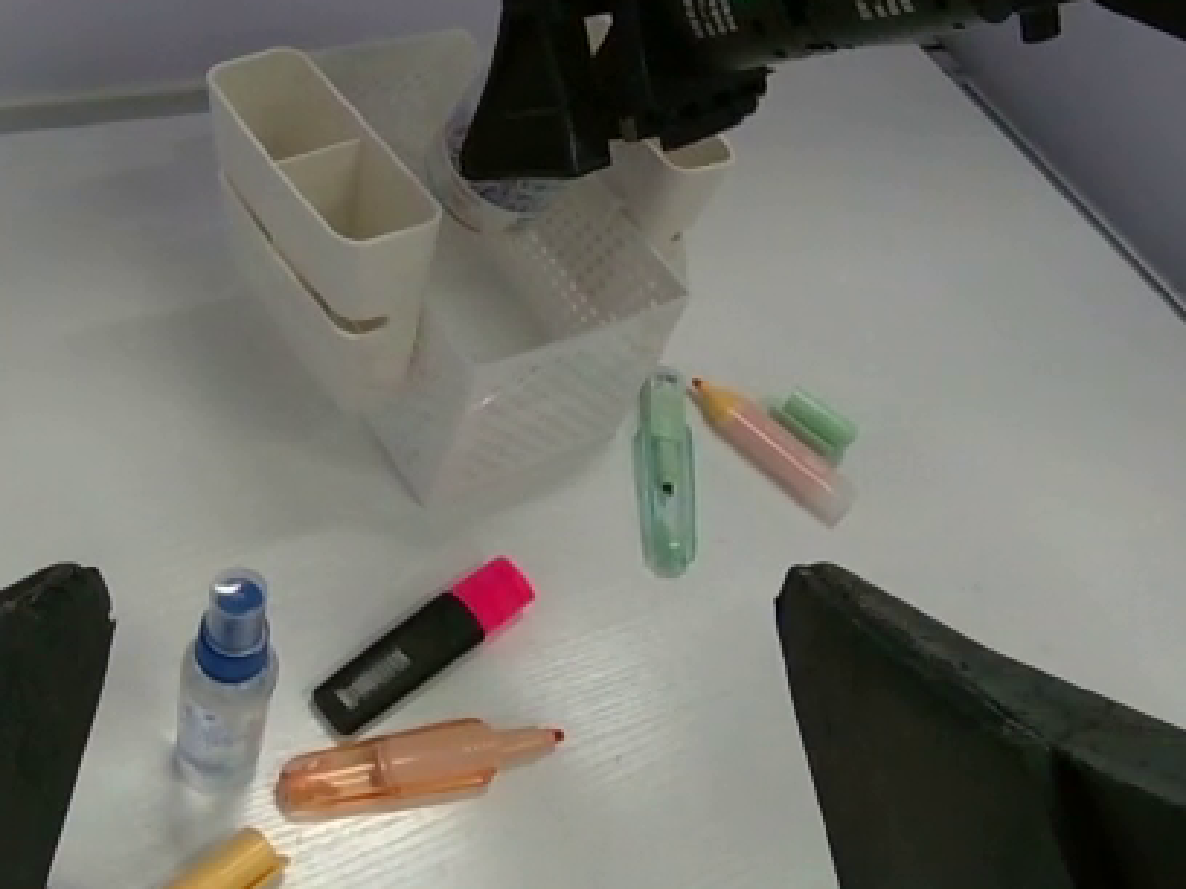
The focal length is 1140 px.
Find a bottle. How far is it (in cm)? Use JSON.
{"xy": [228, 675], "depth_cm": 35.4}
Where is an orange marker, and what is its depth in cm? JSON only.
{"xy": [449, 762], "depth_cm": 44.1}
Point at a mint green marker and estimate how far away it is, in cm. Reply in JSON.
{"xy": [661, 445], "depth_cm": 56.8}
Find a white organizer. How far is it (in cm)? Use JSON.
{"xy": [550, 315], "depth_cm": 59.4}
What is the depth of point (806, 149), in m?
0.768
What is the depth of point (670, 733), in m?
0.485
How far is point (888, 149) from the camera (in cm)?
79.1
